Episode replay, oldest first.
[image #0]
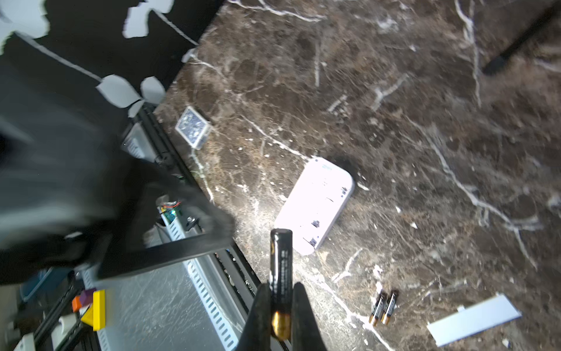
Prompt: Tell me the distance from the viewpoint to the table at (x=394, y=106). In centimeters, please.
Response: 31.6 centimeters.

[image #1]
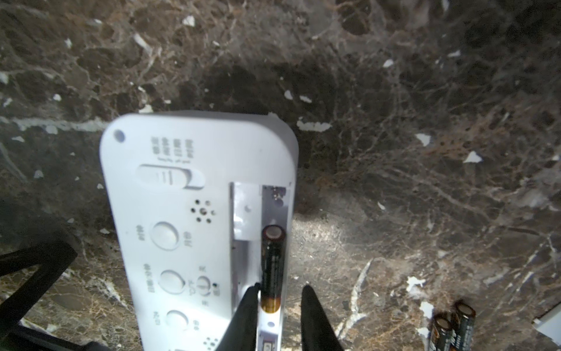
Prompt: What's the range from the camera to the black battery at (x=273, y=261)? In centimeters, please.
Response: 8.1 centimeters.

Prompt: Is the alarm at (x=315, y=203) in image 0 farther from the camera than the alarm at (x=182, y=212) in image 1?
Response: Yep.

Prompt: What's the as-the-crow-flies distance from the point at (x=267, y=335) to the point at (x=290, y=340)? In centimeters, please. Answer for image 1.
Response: 6.4 centimeters.

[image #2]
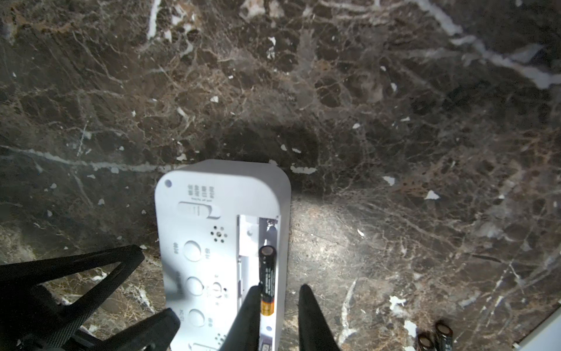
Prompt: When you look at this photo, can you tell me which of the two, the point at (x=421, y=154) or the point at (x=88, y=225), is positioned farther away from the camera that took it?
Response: The point at (x=88, y=225).

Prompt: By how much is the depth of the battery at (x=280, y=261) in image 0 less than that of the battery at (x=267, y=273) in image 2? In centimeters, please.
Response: 2.6 centimeters.

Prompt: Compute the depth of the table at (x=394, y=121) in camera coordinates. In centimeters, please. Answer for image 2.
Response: 12.4 centimeters.

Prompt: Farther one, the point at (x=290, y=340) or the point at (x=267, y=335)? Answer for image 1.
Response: The point at (x=290, y=340).

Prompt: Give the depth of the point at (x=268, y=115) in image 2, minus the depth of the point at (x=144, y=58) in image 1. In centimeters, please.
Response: 3.2 centimeters.

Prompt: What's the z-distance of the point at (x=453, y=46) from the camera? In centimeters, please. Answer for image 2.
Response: 11.1 centimeters.

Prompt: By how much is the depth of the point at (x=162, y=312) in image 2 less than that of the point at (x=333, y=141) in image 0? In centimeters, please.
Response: 23.9 centimeters.

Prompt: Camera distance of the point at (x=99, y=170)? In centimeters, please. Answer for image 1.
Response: 13.0 centimeters.

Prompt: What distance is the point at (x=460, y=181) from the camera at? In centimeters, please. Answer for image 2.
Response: 12.5 centimeters.

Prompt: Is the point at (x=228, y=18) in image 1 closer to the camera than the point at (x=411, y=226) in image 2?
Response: Yep.

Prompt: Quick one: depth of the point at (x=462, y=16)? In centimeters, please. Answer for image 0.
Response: 29.4 centimeters.

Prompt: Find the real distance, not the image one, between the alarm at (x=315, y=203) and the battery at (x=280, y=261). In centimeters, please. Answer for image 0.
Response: 22.4 centimeters.

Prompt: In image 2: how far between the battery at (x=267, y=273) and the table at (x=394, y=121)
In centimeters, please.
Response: 11.6 centimeters.

